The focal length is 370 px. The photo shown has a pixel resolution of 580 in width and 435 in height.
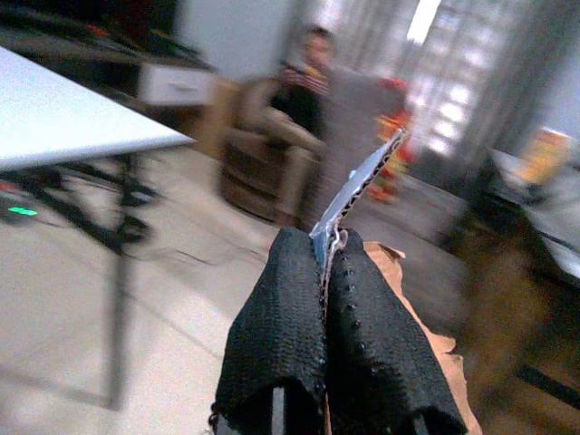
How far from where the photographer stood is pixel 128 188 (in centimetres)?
61.9

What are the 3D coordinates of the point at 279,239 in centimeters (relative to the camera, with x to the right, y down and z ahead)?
(-0.3, 0.5, 8.0)

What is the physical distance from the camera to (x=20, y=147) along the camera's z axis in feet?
1.375

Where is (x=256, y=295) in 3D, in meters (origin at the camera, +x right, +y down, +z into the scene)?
(-0.006, 0.014, 0.066)

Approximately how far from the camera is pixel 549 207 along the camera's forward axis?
810 mm

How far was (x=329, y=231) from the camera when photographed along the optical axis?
80 mm

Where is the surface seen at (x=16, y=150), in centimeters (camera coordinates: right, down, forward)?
(-31.0, -7.5, 41.1)

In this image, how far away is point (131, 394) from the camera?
3.035ft

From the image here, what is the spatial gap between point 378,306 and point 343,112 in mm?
950

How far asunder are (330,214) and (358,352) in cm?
3.6

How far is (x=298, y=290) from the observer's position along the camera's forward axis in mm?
64

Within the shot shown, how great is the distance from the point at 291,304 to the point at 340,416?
0.82 inches

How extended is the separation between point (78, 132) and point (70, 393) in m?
0.707

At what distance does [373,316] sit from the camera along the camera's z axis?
0.063m

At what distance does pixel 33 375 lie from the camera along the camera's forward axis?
0.897 metres

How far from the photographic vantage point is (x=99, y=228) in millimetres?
692

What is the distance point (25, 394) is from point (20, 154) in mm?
738
